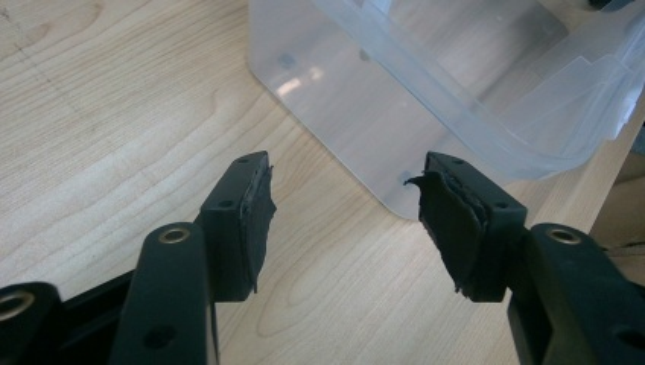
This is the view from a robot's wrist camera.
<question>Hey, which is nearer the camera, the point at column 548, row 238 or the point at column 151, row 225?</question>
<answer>The point at column 548, row 238</answer>
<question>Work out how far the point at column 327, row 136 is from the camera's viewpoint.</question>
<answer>0.223 metres</answer>
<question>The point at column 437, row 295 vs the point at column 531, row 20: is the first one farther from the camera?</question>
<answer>Nope</answer>
